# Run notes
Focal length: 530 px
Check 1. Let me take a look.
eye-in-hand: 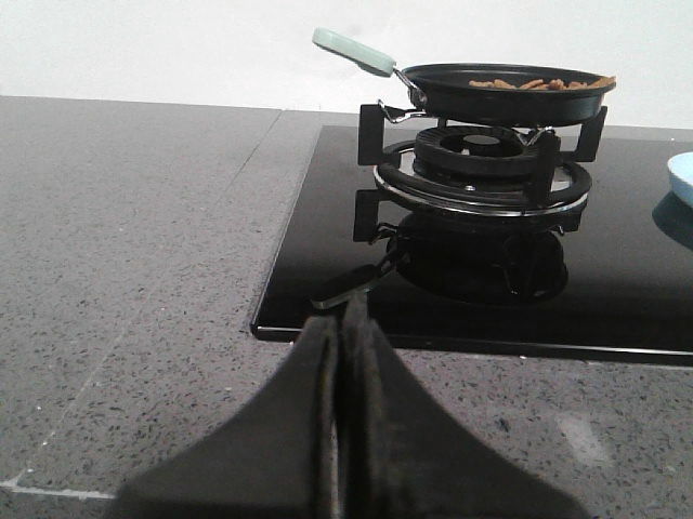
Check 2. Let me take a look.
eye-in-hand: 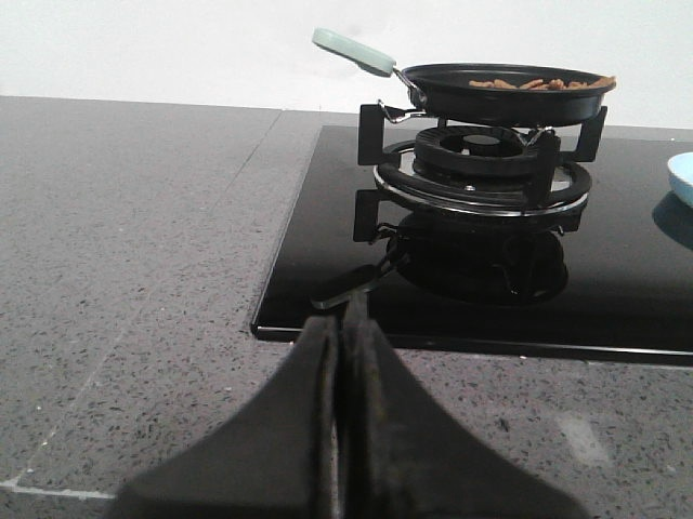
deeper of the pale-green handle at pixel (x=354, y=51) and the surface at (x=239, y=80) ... the surface at (x=239, y=80)
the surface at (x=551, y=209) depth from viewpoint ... 0.391 m
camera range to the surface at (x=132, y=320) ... 0.261 m
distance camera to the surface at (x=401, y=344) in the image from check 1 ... 0.250 m
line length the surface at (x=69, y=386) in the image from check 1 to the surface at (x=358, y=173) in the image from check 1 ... 0.305 m
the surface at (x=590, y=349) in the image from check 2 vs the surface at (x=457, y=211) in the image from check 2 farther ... the surface at (x=457, y=211) in the image from check 2
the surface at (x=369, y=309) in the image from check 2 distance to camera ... 0.269 m
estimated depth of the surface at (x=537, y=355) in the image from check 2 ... 0.245 m
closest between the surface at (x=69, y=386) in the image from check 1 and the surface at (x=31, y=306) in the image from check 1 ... the surface at (x=69, y=386) in the image from check 1
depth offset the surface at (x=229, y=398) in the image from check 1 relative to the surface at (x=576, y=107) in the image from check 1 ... -0.157 m
